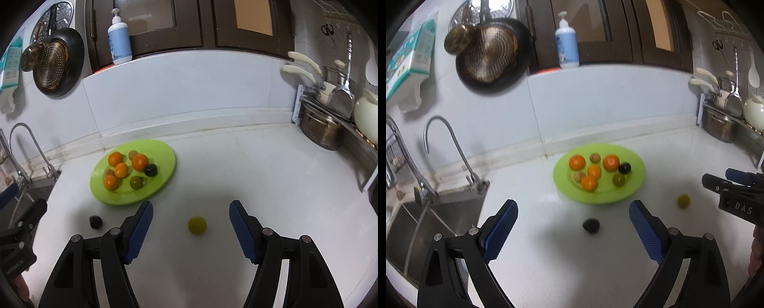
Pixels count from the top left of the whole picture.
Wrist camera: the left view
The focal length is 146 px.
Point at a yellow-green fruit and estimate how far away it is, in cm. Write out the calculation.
Position in the image: (197, 225)
Edges: (187, 226), (207, 226)
Size in the image = 207 - 187 = 20 px
Actual size ≈ 2.9 cm
Depth = focal length * actual size / size in the image = 146 * 2.9 / 20 = 21.2 cm
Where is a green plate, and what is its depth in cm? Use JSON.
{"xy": [165, 170], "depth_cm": 30.1}
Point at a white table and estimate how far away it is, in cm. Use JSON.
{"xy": [260, 190], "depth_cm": 26.1}
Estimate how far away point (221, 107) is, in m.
0.42
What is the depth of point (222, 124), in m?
0.45
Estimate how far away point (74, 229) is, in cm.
20.9
